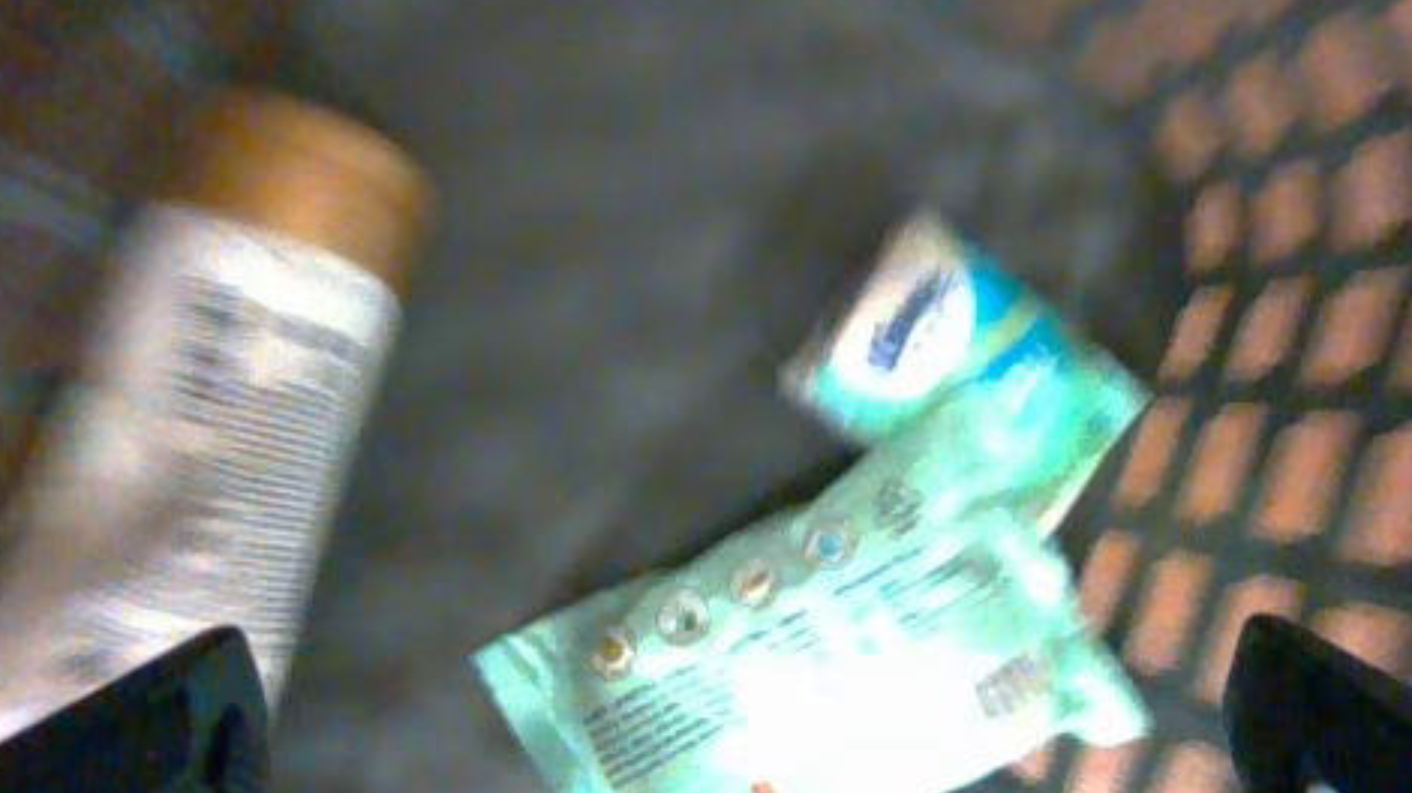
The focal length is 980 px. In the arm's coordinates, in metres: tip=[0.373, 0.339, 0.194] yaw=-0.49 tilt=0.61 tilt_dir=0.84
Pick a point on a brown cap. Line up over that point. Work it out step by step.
Brown cap: at (304, 184)
Where the gripper would land: (638, 538)
Error right in the image ≈ -0.080 m
Error up in the image ≈ 0.082 m
Image right, in the arm's axes = (cos(yaw), sin(yaw)) = (cos(-0.49), sin(-0.49)) = (0.882, -0.471)
Image up, in the arm's axes = (-sin(yaw), cos(yaw)) = (0.471, 0.882)
Move = error right * image right + error up * image up = -0.080 * (0.882, -0.471) + 0.082 * (0.471, 0.882) = (-0.032, 0.110) m
New position = tip + move = (0.373, 0.339) + (-0.032, 0.110) = (0.341, 0.449) m
Length of the move = sqrt((-0.032)^2 + 0.110^2) = 0.115 m
Lined up to begin with (within 0.02 m)? 0.115 >= 0.02, so no
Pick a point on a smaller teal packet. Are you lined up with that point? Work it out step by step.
Smaller teal packet: at (944, 346)
Where the gripper would land: (638, 538)
Error right in the image ≈ 0.078 m
Error up in the image ≈ 0.052 m
Image right, in the arm's axes = (cos(yaw), sin(yaw)) = (cos(-0.49), sin(-0.49)) = (0.882, -0.471)
Image up, in the arm's axes = (-sin(yaw), cos(yaw)) = (0.471, 0.882)
Move = error right * image right + error up * image up = 0.078 * (0.882, -0.471) + 0.052 * (0.471, 0.882) = (0.093, 0.009) m
New position = tip + move = (0.373, 0.339) + (0.093, 0.009) = (0.466, 0.348) m
Length of the move = sqrt(0.093^2 + 0.009^2) = 0.093 m
Lined up (within 0.02 m)? 0.093 >= 0.02, so no
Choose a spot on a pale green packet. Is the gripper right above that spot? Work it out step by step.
Pale green packet: at (824, 695)
Where the gripper would land: (638, 538)
Error right in the image ≈ 0.044 m
Error up in the image ≈ -0.036 m
Image right, in the arm's axes = (cos(yaw), sin(yaw)) = (cos(-0.49), sin(-0.49)) = (0.882, -0.471)
Image up, in the arm's axes = (-sin(yaw), cos(yaw)) = (0.471, 0.882)
Move = error right * image right + error up * image up = 0.044 * (0.882, -0.471) + (-0.036) * (0.471, 0.882) = (0.022, -0.052) m
New position = tip + move = (0.373, 0.339) + (0.022, -0.052) = (0.395, 0.287) m
Length of the move = sqrt(0.022^2 + (-0.052)^2) = 0.056 m
Lined up (within 0.02 m)? 0.056 >= 0.02, so no
